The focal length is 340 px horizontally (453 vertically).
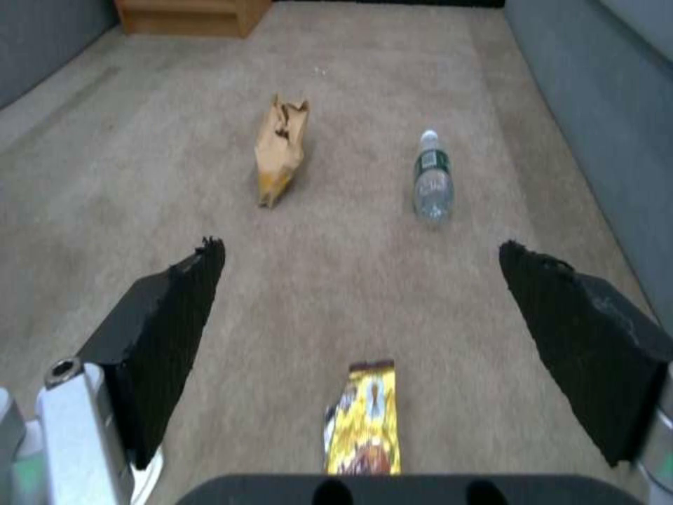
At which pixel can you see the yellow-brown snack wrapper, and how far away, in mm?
(365, 421), 330 mm

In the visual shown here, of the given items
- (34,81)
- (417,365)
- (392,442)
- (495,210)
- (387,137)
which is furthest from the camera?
(34,81)

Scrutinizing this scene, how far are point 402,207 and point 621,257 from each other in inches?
12.15

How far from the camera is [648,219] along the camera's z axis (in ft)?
1.417

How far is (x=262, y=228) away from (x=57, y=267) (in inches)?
11.37

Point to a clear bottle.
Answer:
(432, 179)

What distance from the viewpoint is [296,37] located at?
102.2 cm

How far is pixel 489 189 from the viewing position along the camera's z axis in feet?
1.884

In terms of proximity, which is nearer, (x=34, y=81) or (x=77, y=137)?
(x=77, y=137)

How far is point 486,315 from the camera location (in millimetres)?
423

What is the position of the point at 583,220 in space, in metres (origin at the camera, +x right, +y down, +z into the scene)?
(0.380, -0.039, 0.525)

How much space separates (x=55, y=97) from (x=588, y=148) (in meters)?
1.125

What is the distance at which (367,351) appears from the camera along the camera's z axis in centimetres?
39.6

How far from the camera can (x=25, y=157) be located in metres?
0.650

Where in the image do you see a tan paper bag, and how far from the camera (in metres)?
(281, 148), 0.563 metres

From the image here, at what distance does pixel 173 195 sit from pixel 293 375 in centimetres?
35.1

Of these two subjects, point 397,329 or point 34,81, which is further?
point 34,81

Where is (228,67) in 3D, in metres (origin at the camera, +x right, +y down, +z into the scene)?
(-0.291, -0.372, 0.899)

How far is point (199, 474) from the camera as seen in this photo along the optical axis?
1.052 feet

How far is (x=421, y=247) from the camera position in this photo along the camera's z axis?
1.626ft
